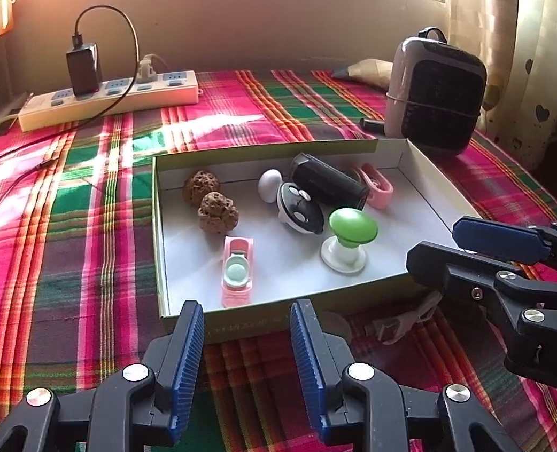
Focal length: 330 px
Operator: Who's farther from the camera here, point (198, 397) or point (130, 198)?
Robot: Point (130, 198).
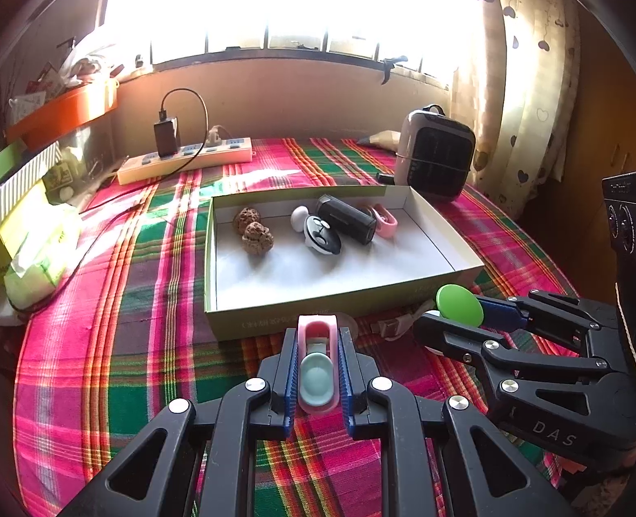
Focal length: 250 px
Operator: Who's farther from the camera here, point (347, 84) or point (111, 298)?
Robot: Point (347, 84).
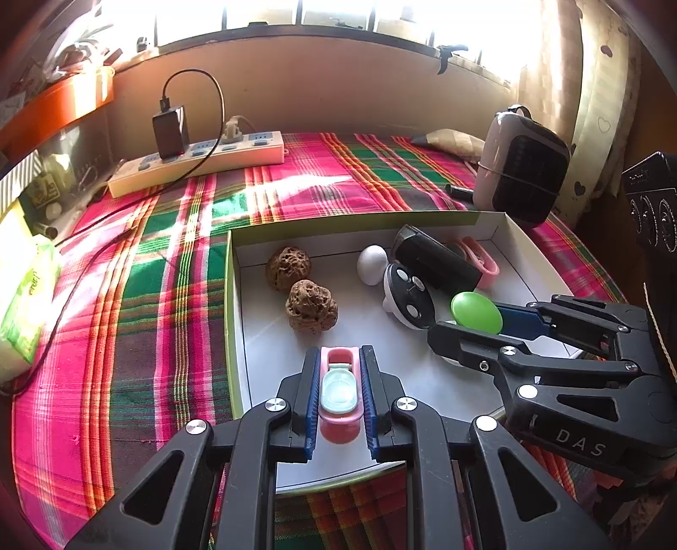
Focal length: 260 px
Operator: Who's farther from the camera here, point (457, 215) or point (495, 199)?
Robot: Point (495, 199).
